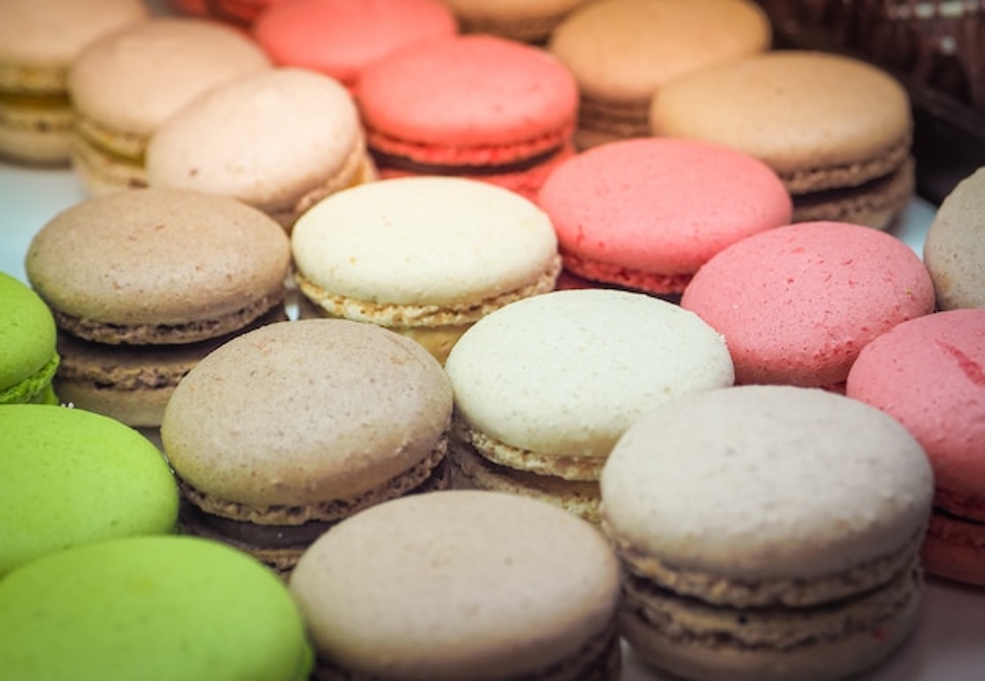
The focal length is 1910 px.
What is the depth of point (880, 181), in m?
0.384
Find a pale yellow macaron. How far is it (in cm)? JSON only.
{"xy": [424, 255], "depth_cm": 33.2}
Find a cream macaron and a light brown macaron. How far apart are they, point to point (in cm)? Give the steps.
Cream macaron: pixel (568, 387), depth ≈ 29.6 cm
Light brown macaron: pixel (302, 433), depth ≈ 28.5 cm
Gap across the image ≈ 4.1 cm
Depth gap = 29.6 − 28.5 = 1.1 cm
Straight-line distance = √(gap across the image² + depth gap²) = √(4.1² + 1.1²) = 4.2 cm
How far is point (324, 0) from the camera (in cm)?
44.2
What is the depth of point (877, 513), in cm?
26.2
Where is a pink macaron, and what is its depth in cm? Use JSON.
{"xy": [658, 208], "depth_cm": 35.1}
